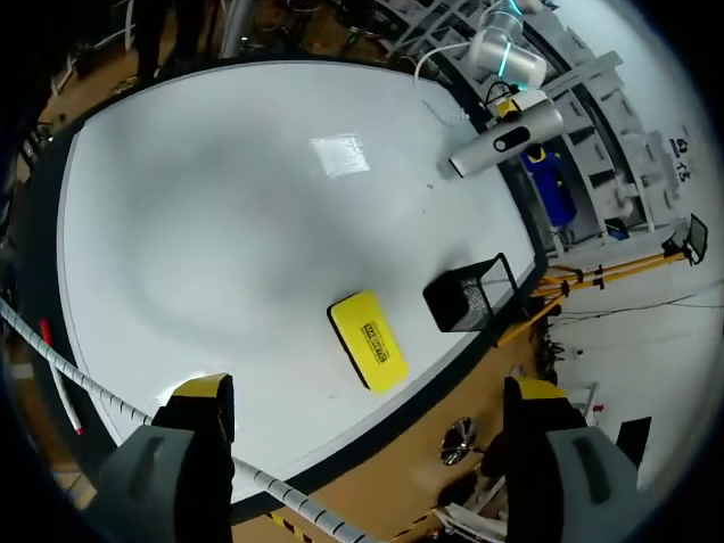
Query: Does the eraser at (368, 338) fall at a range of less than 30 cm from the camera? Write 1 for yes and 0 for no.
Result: 1
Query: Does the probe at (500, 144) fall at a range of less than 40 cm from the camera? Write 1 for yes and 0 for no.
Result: 1
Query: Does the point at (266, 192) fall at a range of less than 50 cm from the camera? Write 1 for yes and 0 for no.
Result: 1
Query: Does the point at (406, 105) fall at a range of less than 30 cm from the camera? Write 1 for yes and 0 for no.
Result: 0
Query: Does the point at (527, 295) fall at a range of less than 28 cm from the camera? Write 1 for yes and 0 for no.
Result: 0
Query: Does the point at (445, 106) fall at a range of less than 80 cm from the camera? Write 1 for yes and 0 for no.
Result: 1
